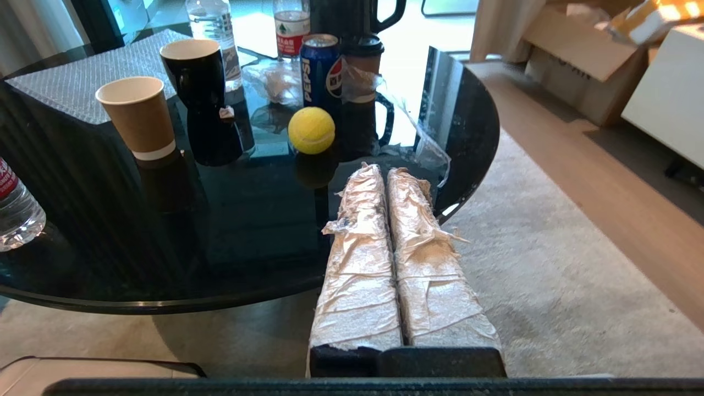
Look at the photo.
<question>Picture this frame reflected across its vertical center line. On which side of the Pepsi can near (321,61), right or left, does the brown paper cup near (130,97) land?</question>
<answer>Right.</answer>
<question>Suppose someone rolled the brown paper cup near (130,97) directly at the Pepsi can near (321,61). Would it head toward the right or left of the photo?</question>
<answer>Right.</answer>
